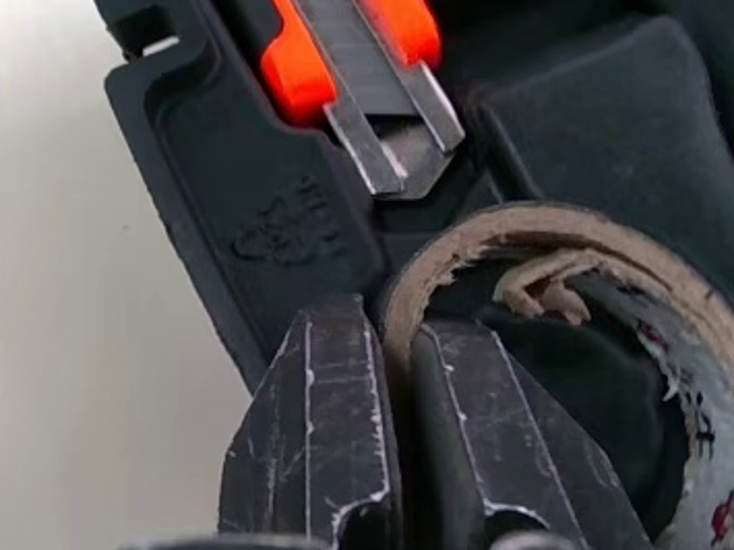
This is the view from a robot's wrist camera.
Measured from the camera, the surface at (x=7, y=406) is 13 cm away.
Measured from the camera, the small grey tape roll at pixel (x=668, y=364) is 11 cm away.
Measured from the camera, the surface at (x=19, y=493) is 13 cm away.
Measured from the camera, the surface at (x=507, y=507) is 6 cm away.
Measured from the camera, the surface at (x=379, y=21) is 13 cm away.
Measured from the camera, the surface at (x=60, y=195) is 14 cm away.
